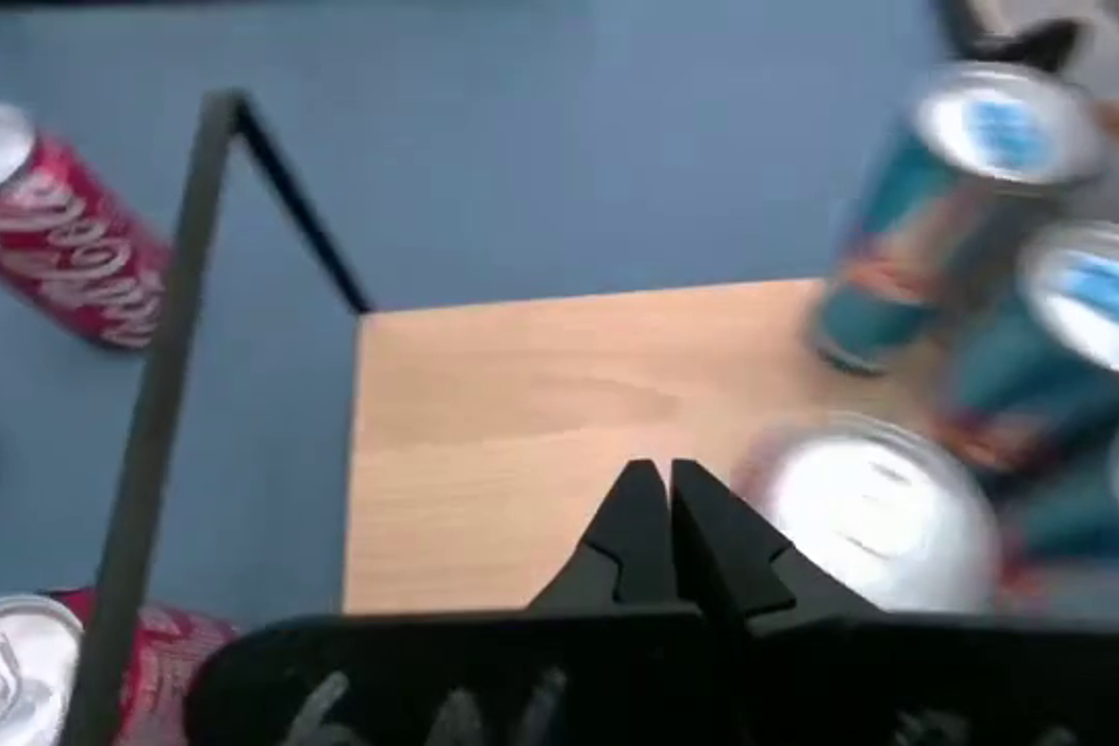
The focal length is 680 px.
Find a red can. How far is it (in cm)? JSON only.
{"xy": [32, 218], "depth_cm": 28.0}
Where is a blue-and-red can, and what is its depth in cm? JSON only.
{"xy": [999, 144], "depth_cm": 20.7}
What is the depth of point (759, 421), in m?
0.307
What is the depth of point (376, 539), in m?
0.281
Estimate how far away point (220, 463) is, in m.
0.340
